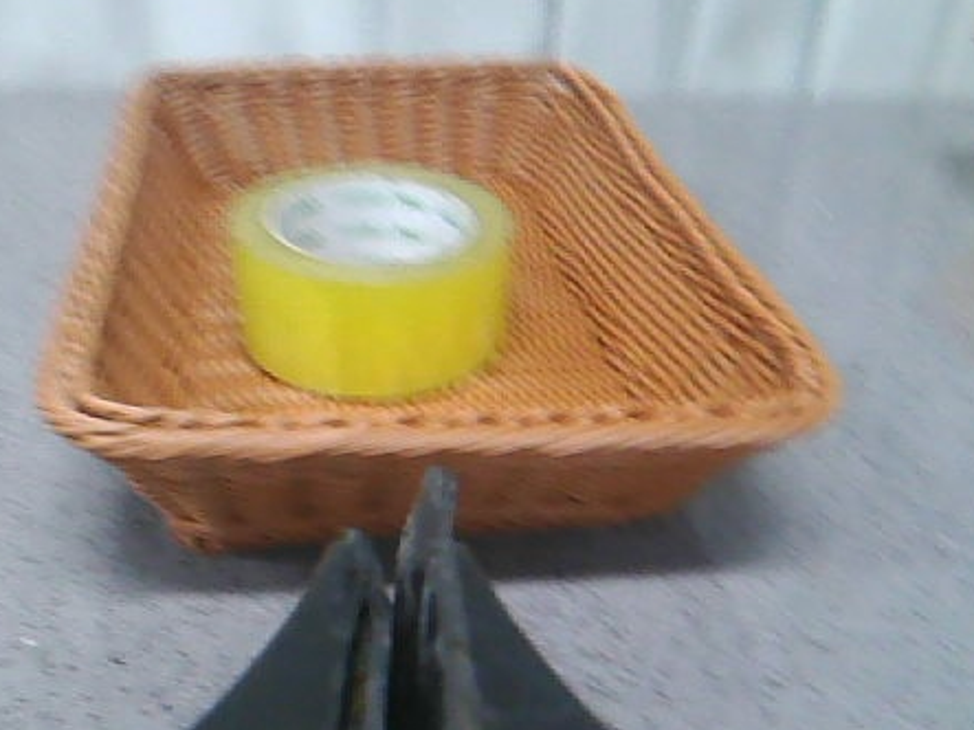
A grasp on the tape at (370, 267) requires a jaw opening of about 0.102 meters.
